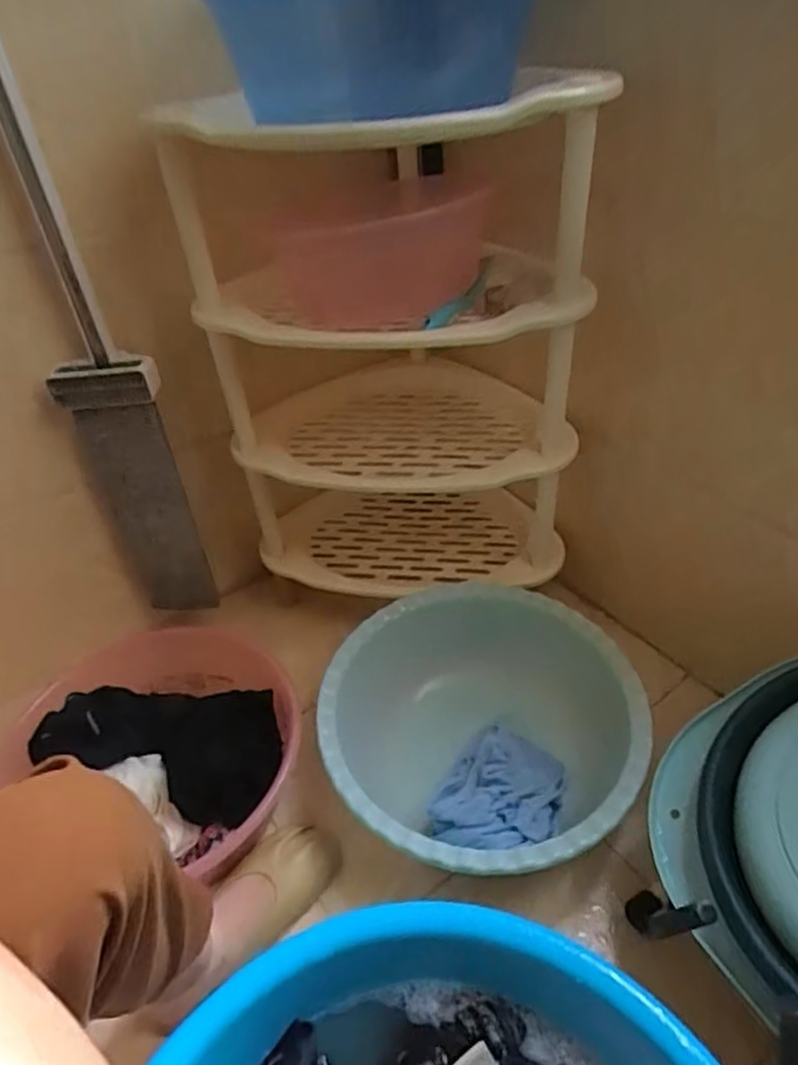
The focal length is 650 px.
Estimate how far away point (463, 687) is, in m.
0.733
